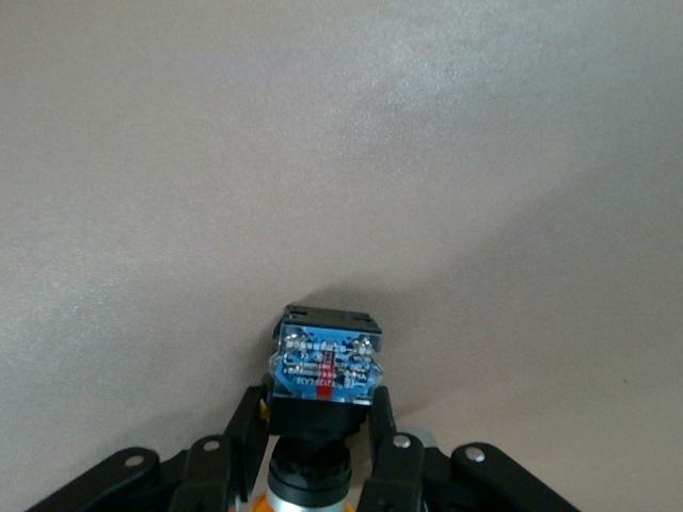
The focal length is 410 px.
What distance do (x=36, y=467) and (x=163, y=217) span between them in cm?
11.0

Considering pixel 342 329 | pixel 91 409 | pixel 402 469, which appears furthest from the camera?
pixel 91 409

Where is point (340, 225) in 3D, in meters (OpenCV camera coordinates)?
(-0.001, -0.012, 0.157)

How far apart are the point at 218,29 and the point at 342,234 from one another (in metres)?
0.09

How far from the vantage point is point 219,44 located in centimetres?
14.6

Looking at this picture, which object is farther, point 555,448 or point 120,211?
point 555,448

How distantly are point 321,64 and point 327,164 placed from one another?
1.42 inches

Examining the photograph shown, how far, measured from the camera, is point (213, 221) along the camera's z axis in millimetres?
153

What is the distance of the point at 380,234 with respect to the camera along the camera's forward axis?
6.24 inches

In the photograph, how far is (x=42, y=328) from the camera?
0.501 feet

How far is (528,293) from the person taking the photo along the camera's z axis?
166mm

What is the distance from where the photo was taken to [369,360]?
0.14 meters

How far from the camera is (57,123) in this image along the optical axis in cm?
14.5

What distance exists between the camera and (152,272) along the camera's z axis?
0.15 meters

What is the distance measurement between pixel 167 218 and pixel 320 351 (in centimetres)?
7.5

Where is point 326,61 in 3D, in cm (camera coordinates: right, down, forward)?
(-0.7, -7.2, 15.0)

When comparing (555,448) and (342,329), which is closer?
(342,329)

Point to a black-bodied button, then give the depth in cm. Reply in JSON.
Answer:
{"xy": [323, 368], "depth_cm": 13.3}
